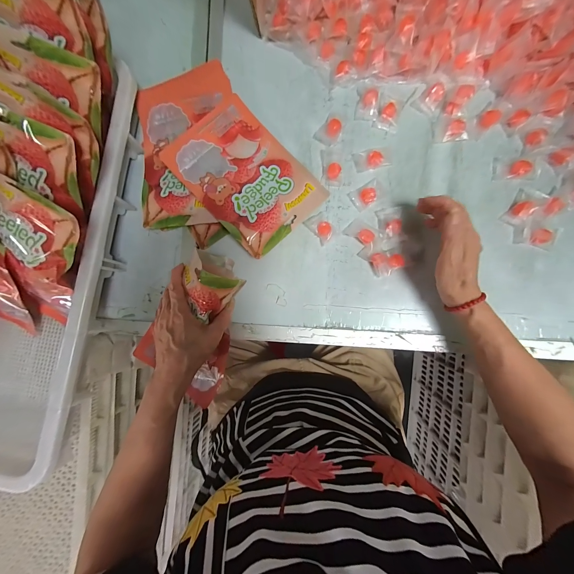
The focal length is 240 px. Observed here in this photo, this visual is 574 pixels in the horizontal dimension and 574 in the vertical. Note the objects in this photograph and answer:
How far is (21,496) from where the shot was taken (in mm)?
422

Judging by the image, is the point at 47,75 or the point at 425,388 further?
the point at 425,388

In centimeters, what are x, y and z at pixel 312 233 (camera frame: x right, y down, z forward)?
(3.9, -8.4, 37.7)

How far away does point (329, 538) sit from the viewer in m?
0.174

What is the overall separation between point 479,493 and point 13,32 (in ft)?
3.323

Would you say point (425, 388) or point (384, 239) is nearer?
point (384, 239)

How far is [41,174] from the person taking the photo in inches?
11.38

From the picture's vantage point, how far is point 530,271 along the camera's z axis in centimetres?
34.7

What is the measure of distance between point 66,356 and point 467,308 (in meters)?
0.521

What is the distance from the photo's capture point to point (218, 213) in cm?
36.9

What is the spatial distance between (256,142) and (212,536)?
0.471m

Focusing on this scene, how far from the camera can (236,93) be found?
0.385 metres

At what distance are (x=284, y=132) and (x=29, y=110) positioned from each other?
31.6cm

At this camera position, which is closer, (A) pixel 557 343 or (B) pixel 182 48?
(A) pixel 557 343

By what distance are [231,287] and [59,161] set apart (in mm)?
245

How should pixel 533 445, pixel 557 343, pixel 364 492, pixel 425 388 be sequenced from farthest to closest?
pixel 425 388 > pixel 557 343 > pixel 533 445 > pixel 364 492

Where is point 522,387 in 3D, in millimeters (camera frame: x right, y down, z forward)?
(251, 107, 259)

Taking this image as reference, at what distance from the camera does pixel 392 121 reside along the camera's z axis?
1.203 feet

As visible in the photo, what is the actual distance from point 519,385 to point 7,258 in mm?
634

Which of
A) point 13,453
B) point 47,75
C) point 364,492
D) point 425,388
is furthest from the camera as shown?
point 425,388

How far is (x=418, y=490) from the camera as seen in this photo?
0.210 m

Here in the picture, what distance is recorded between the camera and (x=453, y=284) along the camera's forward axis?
0.283 meters

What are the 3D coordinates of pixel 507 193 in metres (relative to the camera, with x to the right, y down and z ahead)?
(0.317, -0.134, 0.348)
